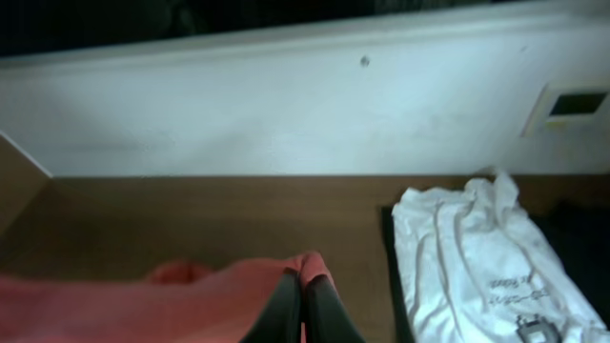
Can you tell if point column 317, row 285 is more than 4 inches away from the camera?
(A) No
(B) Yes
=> A
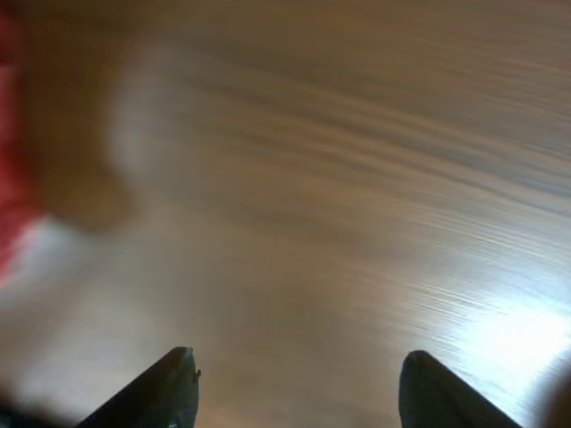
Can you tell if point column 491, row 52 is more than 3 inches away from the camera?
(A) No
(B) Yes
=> B
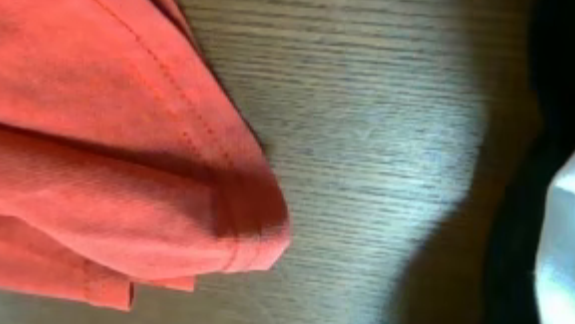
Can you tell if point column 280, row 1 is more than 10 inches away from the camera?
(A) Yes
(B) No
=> B
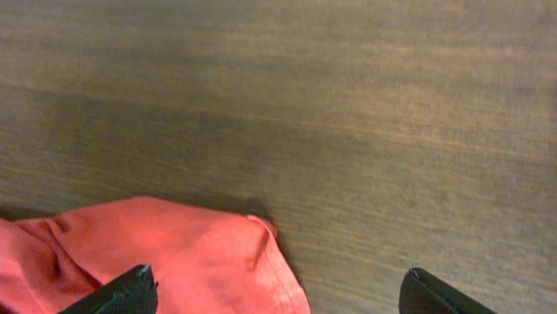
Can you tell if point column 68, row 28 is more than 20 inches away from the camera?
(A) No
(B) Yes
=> A
